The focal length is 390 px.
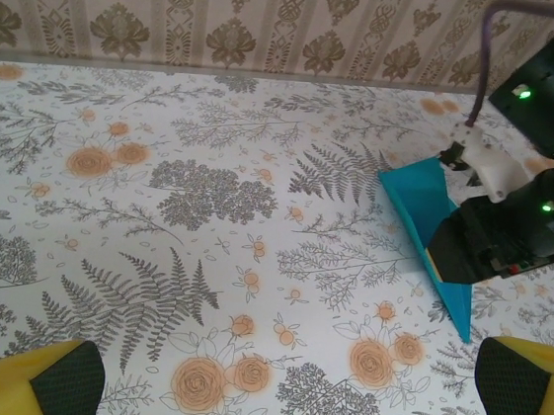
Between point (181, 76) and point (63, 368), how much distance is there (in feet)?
1.556

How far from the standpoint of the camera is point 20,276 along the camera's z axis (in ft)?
0.994

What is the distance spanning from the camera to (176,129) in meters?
0.441

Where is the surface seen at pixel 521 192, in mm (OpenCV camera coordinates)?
(191, -12, 295)

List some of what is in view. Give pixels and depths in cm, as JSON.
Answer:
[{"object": "plane", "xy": [421, 210], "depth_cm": 42.8}]

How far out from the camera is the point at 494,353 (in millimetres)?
84

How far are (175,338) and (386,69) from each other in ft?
1.760

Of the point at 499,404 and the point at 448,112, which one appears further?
the point at 448,112

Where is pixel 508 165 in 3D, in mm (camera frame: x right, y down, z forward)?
(199, -36, 328)

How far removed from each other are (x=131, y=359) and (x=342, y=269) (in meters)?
0.206

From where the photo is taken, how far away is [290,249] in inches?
15.03

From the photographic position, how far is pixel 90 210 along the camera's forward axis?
35.3 centimetres

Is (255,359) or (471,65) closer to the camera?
(255,359)

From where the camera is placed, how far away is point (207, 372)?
29.4cm

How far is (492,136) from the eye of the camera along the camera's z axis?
23.82 inches

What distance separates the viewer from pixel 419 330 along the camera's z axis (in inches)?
14.24

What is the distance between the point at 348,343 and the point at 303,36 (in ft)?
1.390

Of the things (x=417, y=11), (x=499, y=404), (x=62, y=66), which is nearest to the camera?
(x=499, y=404)
